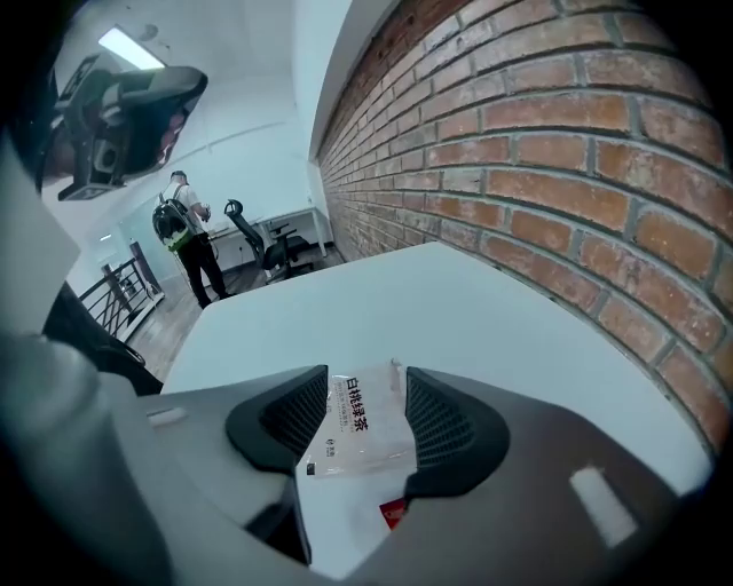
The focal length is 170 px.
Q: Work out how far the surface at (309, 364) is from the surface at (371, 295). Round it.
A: 5 inches
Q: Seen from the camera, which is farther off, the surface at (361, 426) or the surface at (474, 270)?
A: The surface at (474, 270)
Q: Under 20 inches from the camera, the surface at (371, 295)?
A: Yes
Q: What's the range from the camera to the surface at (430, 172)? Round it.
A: 15 inches
